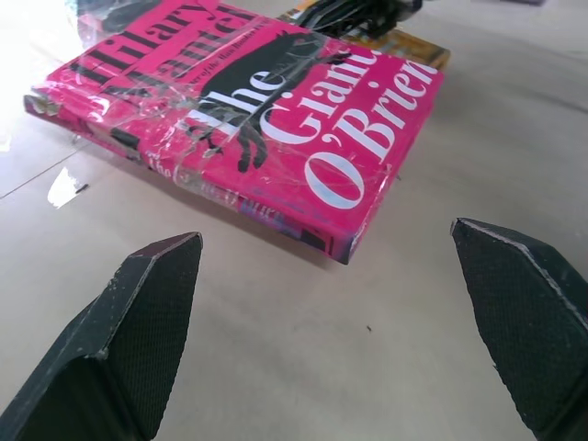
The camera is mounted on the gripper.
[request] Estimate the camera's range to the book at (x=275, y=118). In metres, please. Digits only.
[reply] 0.197
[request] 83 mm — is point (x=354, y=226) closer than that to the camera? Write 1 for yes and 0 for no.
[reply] 0
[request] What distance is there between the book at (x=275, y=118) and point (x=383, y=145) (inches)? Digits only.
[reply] 2.4
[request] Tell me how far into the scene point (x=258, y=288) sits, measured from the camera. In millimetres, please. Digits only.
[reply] 188
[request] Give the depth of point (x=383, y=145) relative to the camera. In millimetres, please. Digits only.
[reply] 192
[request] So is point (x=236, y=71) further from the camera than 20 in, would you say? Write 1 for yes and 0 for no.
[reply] 0
